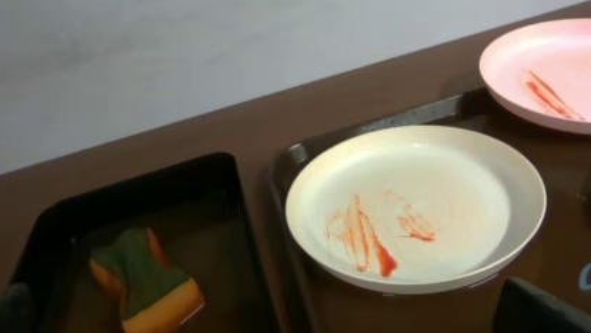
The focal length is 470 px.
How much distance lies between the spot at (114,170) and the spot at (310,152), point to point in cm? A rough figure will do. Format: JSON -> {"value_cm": 24}
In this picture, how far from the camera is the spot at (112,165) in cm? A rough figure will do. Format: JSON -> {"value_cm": 55}
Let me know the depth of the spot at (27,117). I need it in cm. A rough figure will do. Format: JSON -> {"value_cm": 58}
